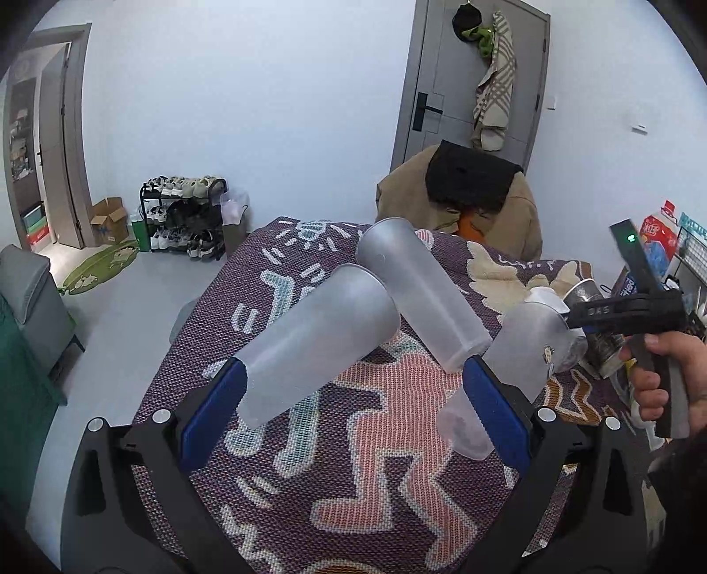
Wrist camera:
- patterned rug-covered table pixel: <353, 463>
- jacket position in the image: <464, 203>
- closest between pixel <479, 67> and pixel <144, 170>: pixel <479, 67>
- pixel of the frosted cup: <318, 348>
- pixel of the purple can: purple can not visible
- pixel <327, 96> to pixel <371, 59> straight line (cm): 34.0
